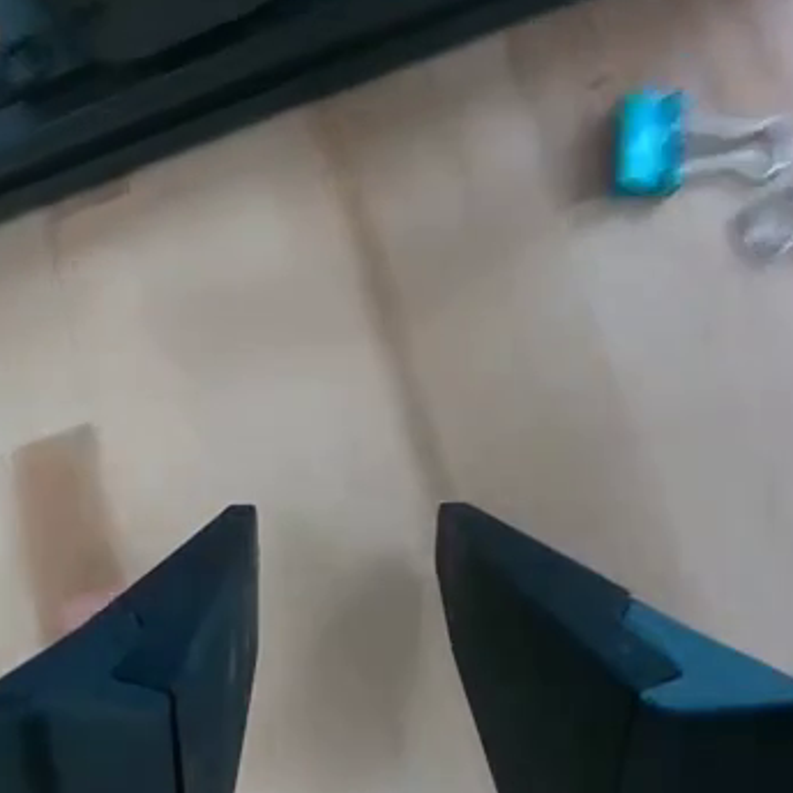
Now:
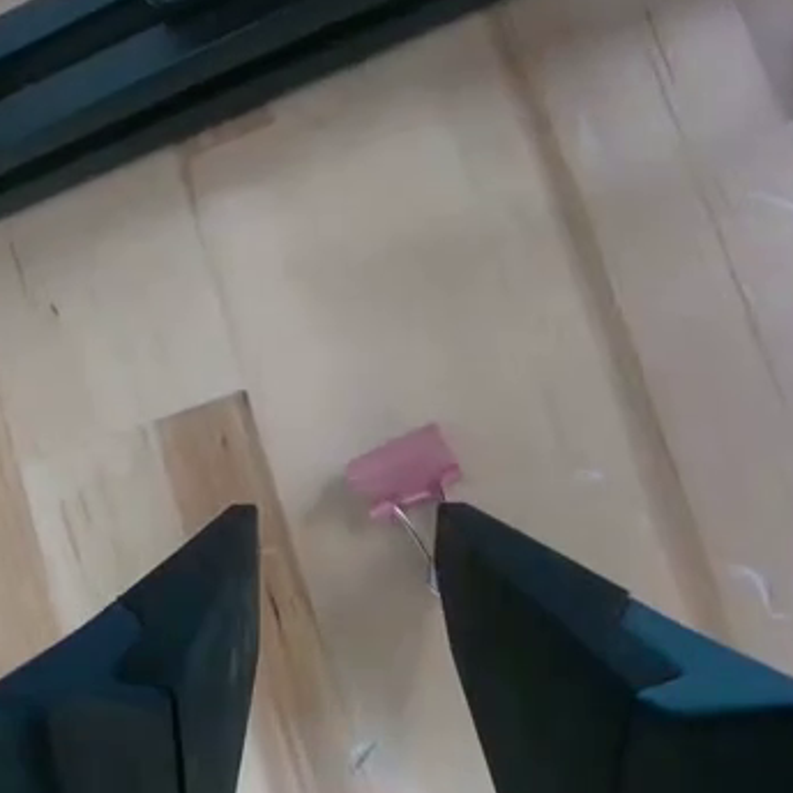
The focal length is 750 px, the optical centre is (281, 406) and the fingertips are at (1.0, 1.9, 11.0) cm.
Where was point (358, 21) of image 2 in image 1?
[194, 109]
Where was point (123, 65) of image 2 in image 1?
out of view
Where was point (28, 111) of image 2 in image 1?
out of view
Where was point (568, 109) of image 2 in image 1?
[379, 193]
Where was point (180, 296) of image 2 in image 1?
[40, 338]
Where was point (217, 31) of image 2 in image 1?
[65, 111]
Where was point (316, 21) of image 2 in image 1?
[150, 107]
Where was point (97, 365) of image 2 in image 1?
out of view
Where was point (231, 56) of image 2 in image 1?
[79, 133]
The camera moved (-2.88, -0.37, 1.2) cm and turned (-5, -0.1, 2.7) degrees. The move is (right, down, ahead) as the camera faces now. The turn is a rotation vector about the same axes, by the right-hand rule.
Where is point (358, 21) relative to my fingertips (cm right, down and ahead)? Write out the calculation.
In image 1: (194, 109)
Lens distortion: small
Without the rotation = (194, 109) rotated by (5, 0.1, -2.7) degrees = (176, 35)
Parallax in x = 176 − 358 = -182 px
Pixels from centre = 176 − 281 = -105 px
Depth = (focal length × move right − pixels from centre × move ahead) ÷ parallax = (750 × (-2.88) − (-105) × 1.2) ÷ (-182) = (-2160 − (-126)) ÷ (-182) = -2034 ÷ (-182) = 11.2 cm
Right of the camera = (x − centre x) × depth ÷ focal length = (358 − 281) × 11.2 ÷ 750 = 1.1 cm
Down from the camera = (y − centre y) × depth ÷ focal length = (21 − 406) × 11.2 ÷ 750 = -5.7 cm
From the fingertips = (right, down, depth) − fingertips = (1.1, -5.7, 11.2) − (1.0, 1.9, 11.0) = (0.1, -7.6, 0.2) cm
Between the fingers? no
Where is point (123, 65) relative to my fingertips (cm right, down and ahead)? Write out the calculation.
In image 1: out of view, so can't triangulate
Estimated depth ≈ 11.0 cm
Right of the camera = (x − centre x) × depth ÷ focal length = (123 − 281) × 11.0 ÷ 750 = -2.3 cm
Down from the camera = (y − centre y) × depth ÷ focal length = (65 − 406) × 11.0 ÷ 750 = -5.0 cm
From the fingertips = (right, down, depth) − fingertips = (-2.3, -5.0, 11.0) − (1.0, 1.9, 11.0) = (-3.3, -6.9, 0.0) cm
Between the fingers? no
